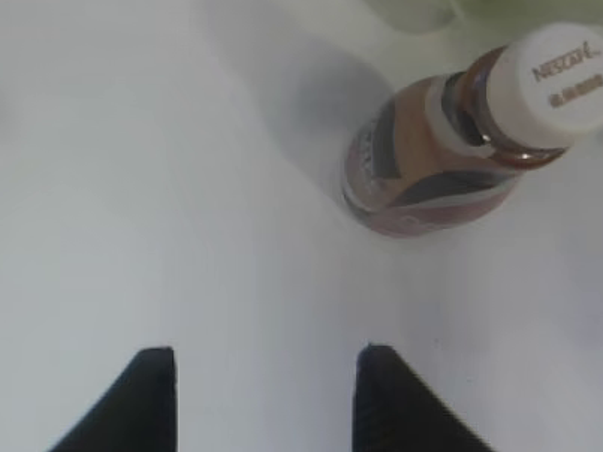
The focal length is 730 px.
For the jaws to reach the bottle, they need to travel 2.4 in right, 0.2 in up and 5.1 in forward.
